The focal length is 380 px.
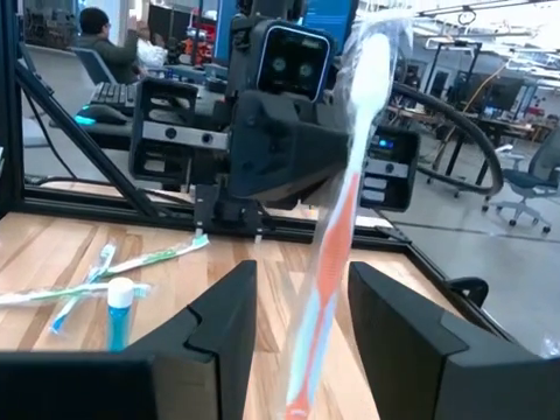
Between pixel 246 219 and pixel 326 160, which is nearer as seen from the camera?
pixel 326 160

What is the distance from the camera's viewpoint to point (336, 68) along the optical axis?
0.842 ft

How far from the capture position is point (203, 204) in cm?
72.2

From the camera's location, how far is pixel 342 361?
1.512 feet

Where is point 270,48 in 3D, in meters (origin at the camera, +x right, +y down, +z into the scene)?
(-0.006, -0.101, 0.237)

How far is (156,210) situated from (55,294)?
254 millimetres

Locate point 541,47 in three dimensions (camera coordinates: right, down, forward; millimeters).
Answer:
(3306, -2057, 4854)

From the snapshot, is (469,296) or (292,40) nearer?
(292,40)

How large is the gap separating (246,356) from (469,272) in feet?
10.504

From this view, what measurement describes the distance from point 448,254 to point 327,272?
3.288 m

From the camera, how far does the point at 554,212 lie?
5.106 metres

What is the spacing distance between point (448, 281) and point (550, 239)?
4.248 metres

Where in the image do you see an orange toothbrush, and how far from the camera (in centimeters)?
[337,222], 15.6 centimeters

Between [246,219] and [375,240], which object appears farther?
[375,240]

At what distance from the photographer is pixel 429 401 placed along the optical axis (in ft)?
0.205

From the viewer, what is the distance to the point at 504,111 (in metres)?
4.740

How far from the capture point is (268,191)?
0.203 meters

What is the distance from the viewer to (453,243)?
3.398 metres
